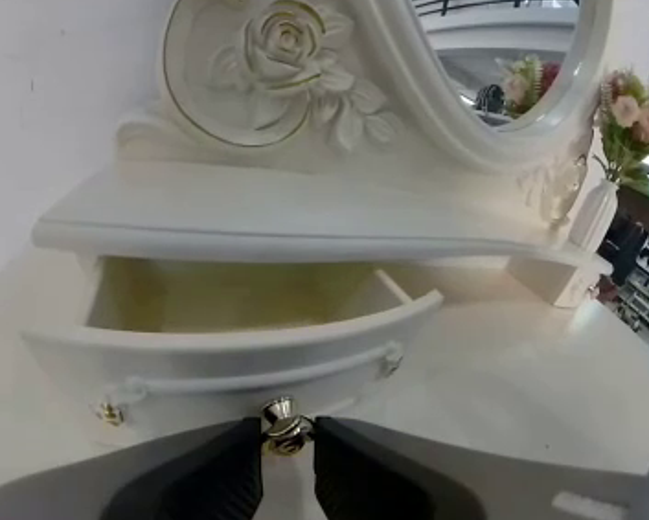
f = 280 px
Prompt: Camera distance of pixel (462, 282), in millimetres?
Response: 344 mm

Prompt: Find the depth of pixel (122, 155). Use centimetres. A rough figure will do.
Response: 17 cm

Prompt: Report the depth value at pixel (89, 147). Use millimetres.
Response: 185 mm

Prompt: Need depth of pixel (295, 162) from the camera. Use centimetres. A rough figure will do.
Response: 23 cm

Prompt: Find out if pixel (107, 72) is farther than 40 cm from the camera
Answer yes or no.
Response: no

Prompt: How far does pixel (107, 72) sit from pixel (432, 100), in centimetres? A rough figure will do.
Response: 28 cm

